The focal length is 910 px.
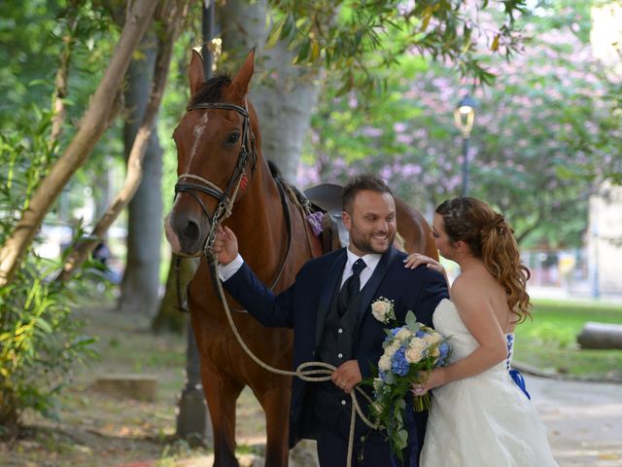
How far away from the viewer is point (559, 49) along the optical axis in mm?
22625

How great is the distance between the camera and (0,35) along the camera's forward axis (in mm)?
16719

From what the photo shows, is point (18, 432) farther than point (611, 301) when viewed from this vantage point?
No

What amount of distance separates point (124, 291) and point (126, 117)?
40.0 ft

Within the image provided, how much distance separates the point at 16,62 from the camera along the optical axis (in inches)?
677

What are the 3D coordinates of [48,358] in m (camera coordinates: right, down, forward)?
(-2.11, 1.00, 7.35)

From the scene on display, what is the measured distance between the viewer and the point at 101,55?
9.96m

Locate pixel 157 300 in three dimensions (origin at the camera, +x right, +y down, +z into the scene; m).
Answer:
(-3.29, 1.43, 19.66)

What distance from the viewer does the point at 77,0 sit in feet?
22.7

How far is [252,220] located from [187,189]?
2.45ft

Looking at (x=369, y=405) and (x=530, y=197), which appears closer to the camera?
(x=369, y=405)

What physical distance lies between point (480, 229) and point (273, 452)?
1.73 m

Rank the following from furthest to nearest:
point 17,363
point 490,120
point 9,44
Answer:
point 490,120
point 9,44
point 17,363

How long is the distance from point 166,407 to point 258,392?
224 inches

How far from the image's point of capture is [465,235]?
3.85m

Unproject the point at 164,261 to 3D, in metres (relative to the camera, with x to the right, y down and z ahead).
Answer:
(-8.72, 1.65, 54.53)

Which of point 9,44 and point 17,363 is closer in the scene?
point 17,363

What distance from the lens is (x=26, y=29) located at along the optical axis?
57.8 feet

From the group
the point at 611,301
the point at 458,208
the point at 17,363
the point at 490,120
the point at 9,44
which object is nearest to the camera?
the point at 458,208

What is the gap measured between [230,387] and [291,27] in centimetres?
228

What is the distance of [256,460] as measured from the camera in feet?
23.8

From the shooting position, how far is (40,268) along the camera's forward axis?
710cm

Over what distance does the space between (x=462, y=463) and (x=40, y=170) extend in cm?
435
